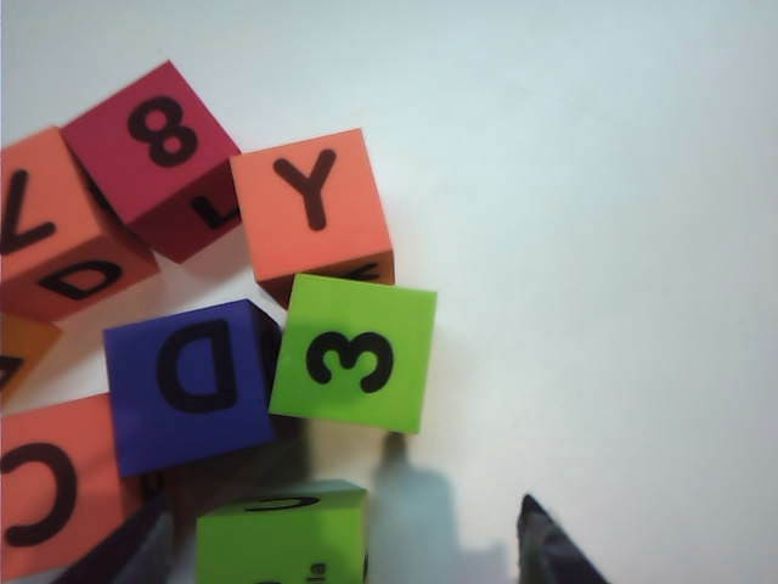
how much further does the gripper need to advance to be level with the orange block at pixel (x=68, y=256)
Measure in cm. roughly 12 cm
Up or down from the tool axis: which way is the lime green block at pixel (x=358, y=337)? down
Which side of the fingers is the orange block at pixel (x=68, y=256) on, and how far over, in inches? left: 4 in
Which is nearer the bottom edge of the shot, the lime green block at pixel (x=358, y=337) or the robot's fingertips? the robot's fingertips
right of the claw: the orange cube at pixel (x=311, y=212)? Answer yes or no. no
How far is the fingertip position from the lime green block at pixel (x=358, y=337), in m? roughly 0.10 m
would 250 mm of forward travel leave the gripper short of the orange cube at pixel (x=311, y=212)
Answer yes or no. no
